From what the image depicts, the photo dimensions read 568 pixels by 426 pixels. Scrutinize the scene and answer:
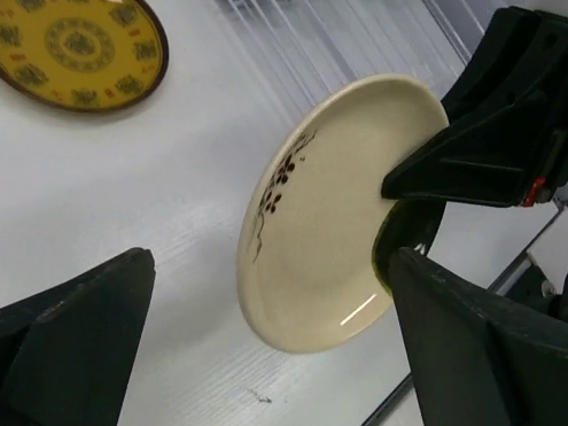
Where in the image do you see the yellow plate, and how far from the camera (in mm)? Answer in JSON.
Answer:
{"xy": [69, 37], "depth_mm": 377}

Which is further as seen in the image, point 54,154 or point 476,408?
point 54,154

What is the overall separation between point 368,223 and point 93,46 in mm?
292

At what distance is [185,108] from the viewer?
0.41 metres

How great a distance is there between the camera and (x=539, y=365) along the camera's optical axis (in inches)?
2.48

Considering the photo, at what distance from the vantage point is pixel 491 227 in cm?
56.5

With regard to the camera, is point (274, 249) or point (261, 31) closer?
point (274, 249)

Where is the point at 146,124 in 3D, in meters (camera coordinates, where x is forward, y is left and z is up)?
(0.388, 0.119, 0.077)

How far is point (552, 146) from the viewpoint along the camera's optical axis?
23.9 centimetres

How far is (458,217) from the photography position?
1.773 feet

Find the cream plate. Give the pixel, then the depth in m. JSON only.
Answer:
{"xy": [324, 213], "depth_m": 0.227}

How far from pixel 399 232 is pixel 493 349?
187mm

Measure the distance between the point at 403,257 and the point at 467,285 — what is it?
32 millimetres

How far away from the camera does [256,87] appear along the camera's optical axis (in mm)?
460

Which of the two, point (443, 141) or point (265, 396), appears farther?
point (265, 396)

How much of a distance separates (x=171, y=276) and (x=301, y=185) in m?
0.18

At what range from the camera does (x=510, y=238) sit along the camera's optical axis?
576 mm

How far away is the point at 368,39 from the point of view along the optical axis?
0.58m

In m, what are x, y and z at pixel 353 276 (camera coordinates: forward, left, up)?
(0.257, -0.040, -0.036)
